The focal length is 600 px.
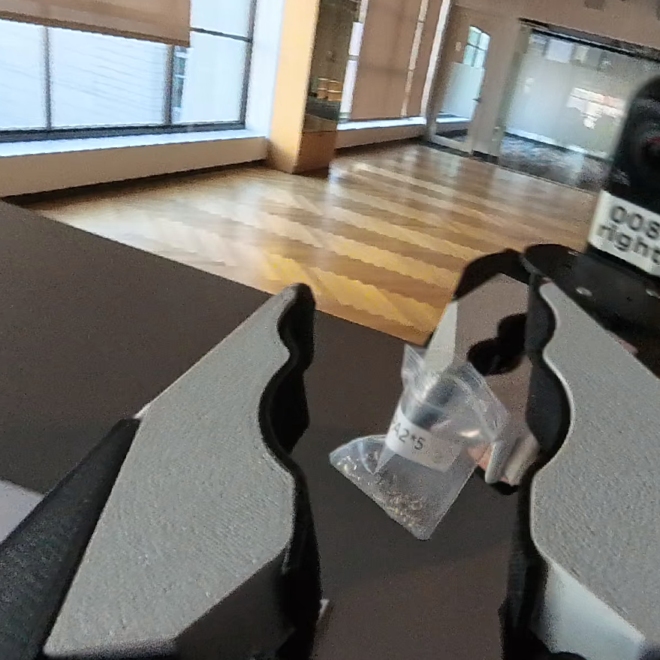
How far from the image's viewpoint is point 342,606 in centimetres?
24.6

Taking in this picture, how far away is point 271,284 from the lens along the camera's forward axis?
369.1cm

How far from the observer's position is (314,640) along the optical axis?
0.23 m

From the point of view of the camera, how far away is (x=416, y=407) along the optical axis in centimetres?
15.6

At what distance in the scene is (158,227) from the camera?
4.25 m

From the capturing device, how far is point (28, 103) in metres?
4.35

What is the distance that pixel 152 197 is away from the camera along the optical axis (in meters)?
4.86

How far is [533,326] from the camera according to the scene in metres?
0.12

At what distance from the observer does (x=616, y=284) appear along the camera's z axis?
25.4cm
